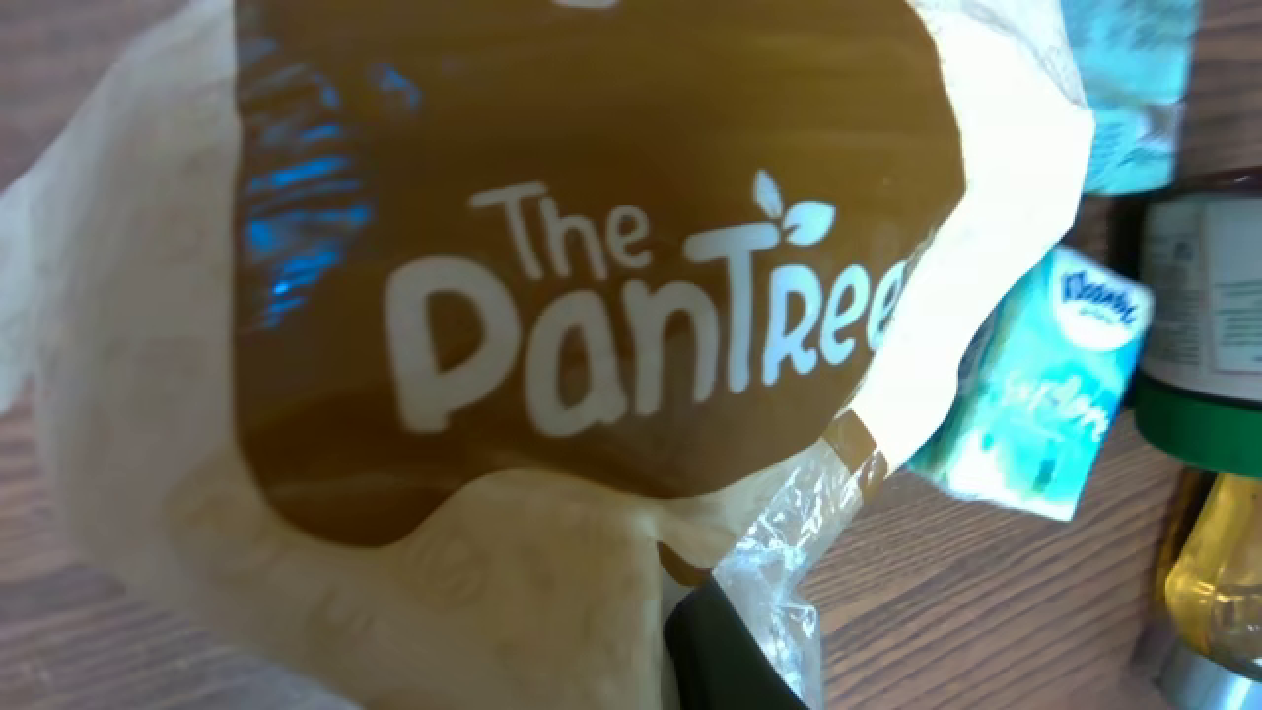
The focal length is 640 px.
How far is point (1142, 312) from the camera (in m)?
0.19
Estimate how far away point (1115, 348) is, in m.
0.18
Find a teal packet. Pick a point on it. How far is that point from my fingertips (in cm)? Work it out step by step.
Where the fingertips would meet: at (626, 583), depth ≈ 9.5 cm
Teal packet: at (1010, 452), depth ≈ 18.6 cm
Forward = object depth − fingertip depth = 18.6 − 9.5 = 9.1 cm
Right of the fingertips ≈ 11.1 cm
Down from the fingertips ≈ -0.6 cm
Total distance = √(forward² + right² + down²) = √(9.1² + 11.1² + (-0.6)²) = 14.4 cm
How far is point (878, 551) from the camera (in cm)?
21.4
